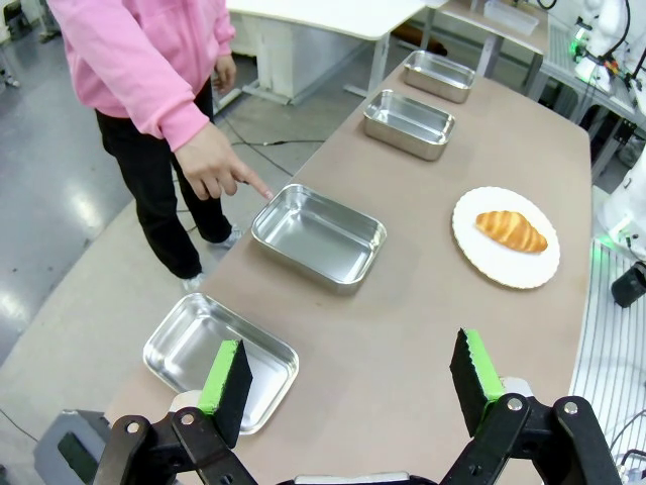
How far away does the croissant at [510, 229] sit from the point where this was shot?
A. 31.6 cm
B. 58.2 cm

B. 58.2 cm

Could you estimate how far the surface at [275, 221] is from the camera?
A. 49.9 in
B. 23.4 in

B. 23.4 in

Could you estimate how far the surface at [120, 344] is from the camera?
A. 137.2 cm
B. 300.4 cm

A. 137.2 cm

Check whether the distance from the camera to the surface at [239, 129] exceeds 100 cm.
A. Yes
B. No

A. Yes

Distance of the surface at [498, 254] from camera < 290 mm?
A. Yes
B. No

B. No

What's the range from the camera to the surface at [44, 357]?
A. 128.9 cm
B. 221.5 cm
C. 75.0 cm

A. 128.9 cm

